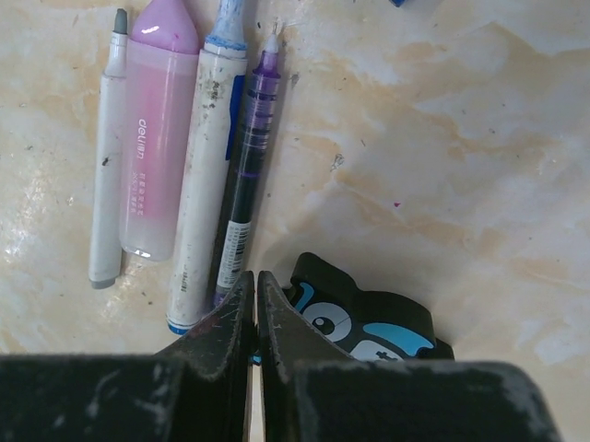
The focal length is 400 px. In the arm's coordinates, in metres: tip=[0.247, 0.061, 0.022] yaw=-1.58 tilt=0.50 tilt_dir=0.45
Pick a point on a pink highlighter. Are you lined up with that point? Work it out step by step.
Pink highlighter: pixel (162, 46)
Going straight down, the gripper lands at: (264, 263)
Offset right in the image ≈ -0.028 m
Offset up in the image ≈ 0.079 m
Image right, in the arm's axes = (cos(yaw), sin(yaw)) = (cos(-1.58), sin(-1.58)) = (-0.009, -1.000)
Image up, in the arm's axes = (-sin(yaw), cos(yaw)) = (1.000, -0.009)
Move = offset right × image right + offset up × image up = -0.028 × (-0.009, -1.000) + 0.079 × (1.000, -0.009) = (0.079, 0.027) m
Goal = tip + move = (0.247, 0.061) + (0.079, 0.027) = (0.326, 0.088) m
Length of the move = √(0.079² + 0.027²) = 0.083 m
Lined up (within 0.02 m)? 0.083 ≥ 0.02, so no
